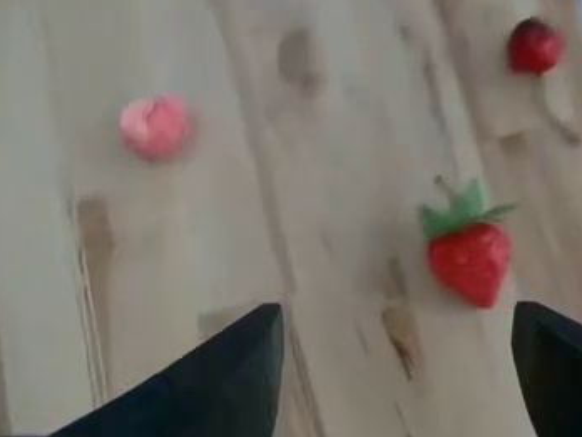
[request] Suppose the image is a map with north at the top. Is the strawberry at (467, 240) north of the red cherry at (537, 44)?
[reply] no
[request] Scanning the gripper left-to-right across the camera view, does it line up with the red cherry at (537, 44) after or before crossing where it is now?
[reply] after
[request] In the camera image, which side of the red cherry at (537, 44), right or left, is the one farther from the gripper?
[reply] right
